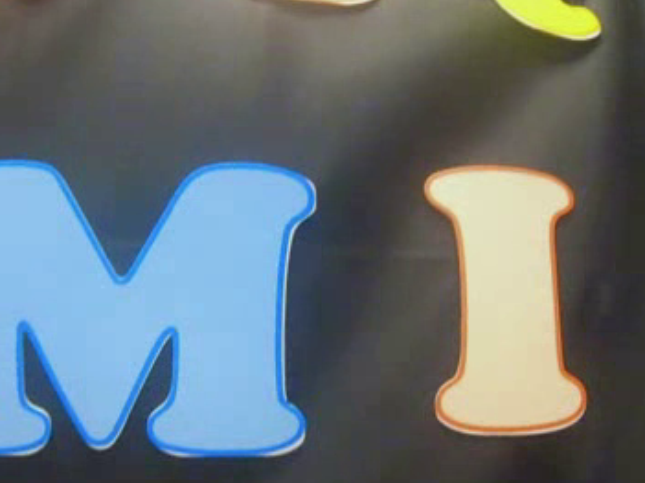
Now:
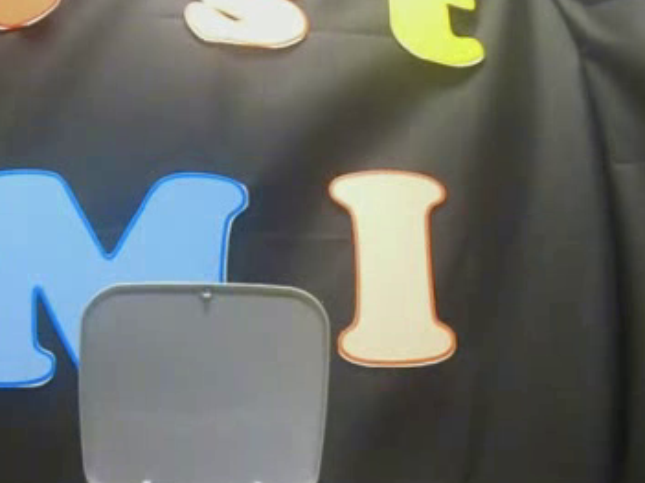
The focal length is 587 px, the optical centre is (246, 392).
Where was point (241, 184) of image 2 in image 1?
[305, 179]
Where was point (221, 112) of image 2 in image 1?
[275, 86]
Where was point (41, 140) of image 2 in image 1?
[34, 123]
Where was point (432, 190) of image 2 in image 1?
[557, 193]
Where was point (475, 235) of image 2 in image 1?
[607, 258]
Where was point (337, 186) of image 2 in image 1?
[434, 185]
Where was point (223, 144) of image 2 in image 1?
[279, 126]
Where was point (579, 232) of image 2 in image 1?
out of view
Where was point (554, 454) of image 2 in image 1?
out of view
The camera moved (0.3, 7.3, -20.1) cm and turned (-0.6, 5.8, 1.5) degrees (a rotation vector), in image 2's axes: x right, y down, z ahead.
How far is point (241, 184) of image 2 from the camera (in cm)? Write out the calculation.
Same point in image 1: (305, 179)
Lens distortion: too large to triangulate
Estimated depth ≈ 71.1 cm
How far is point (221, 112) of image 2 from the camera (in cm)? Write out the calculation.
Same point in image 1: (275, 86)
Lens distortion: too large to triangulate
Estimated depth ≈ 70.9 cm
